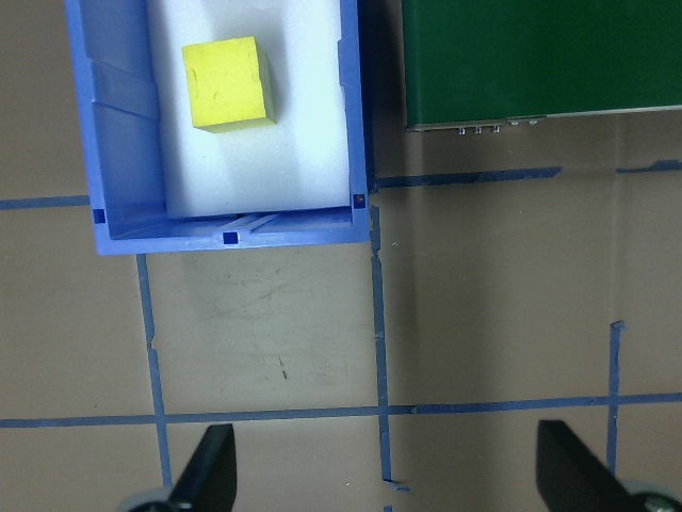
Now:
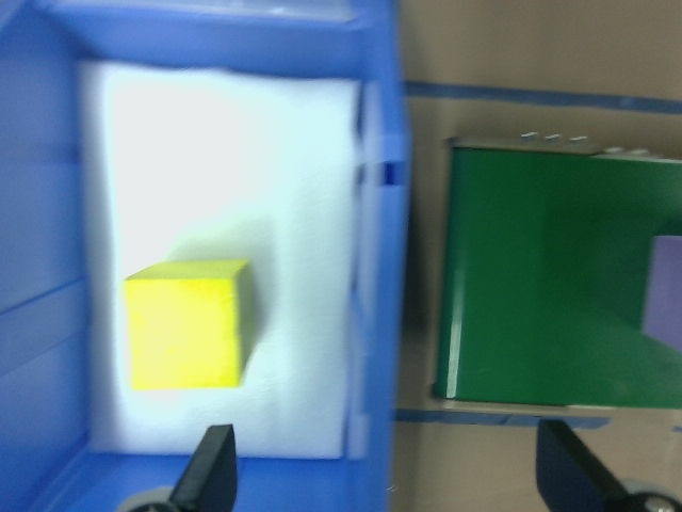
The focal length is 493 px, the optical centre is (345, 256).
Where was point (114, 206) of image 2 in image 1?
[168, 27]
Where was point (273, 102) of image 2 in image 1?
out of view
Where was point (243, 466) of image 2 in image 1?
[278, 213]
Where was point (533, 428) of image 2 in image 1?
[501, 181]
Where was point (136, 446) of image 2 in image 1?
[200, 209]
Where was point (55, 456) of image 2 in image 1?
[146, 197]
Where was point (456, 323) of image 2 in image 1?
[415, 63]
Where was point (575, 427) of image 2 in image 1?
[535, 176]
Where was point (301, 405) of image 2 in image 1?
[315, 166]
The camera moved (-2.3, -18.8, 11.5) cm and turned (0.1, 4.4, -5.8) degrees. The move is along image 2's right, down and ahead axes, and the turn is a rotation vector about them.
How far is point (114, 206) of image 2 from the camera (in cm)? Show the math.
In image 1: (168, 27)
Lens distortion: small
Corrected for the turn = (168, 27) rotated by (-0.1, -4.4, 5.8) degrees = (149, 2)
Shift in y = 2 - 206 = -204 px
Pixels from centre = 2 - 256 = -254 px
Depth = (focal length * move down - pixels from centre * move ahead) / shift = (493 * (-18.8) - (-254) * 11.5) / (-204) = (-9268.4 - (-2921)) / (-204) = -6347.4 / (-204) = 31.1 cm
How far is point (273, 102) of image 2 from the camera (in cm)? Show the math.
In image 1: out of view, so can't triangulate
Estimated depth ~ 30.3 cm
